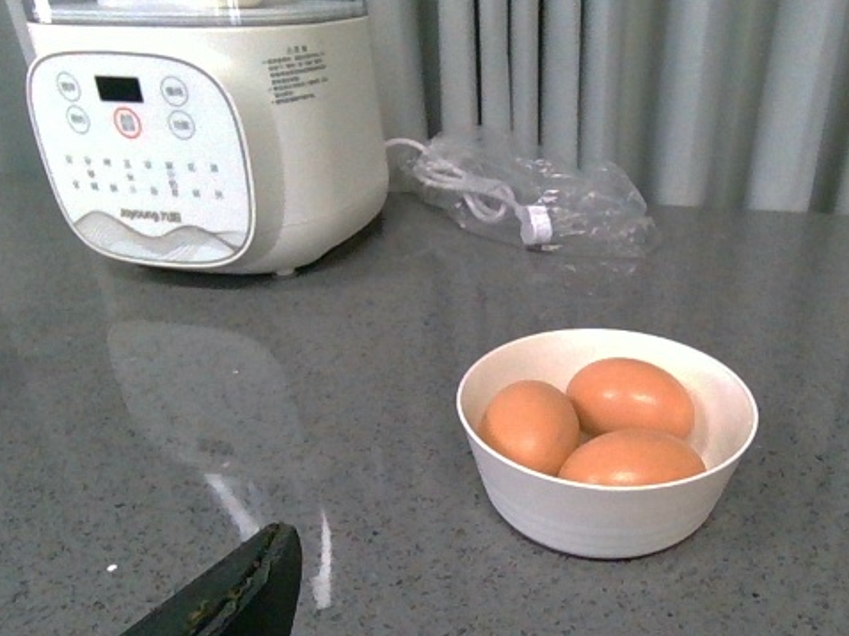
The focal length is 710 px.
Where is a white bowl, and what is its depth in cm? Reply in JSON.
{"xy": [585, 521], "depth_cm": 25.0}
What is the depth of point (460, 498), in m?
0.302
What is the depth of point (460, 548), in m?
0.276
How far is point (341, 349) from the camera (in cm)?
42.1
